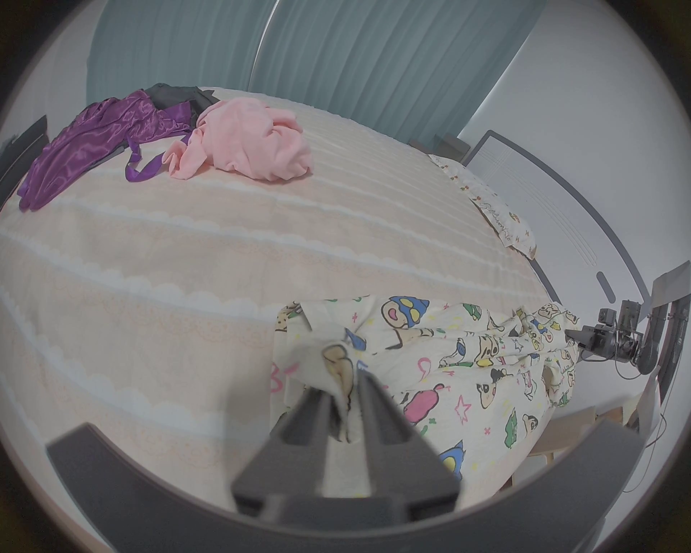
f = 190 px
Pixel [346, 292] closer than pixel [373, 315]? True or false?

false

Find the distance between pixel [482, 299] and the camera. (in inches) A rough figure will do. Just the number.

10

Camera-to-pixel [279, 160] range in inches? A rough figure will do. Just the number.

8

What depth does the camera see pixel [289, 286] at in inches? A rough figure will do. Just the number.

6

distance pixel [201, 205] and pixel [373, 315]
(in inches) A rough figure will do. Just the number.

8

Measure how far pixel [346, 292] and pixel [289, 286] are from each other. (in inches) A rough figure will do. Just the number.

2

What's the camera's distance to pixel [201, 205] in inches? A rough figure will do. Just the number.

6

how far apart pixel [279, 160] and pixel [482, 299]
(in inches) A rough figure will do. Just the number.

14

